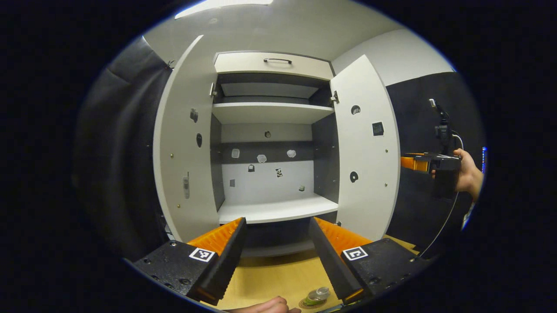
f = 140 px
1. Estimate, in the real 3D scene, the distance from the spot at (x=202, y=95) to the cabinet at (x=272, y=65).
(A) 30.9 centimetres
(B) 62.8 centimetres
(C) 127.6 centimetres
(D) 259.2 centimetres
A
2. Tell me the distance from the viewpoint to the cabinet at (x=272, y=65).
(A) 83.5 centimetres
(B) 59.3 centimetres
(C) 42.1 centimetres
C
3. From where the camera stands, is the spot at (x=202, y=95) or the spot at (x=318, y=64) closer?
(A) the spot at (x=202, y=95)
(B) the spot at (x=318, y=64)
A
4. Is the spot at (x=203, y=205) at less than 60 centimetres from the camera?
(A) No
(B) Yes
B
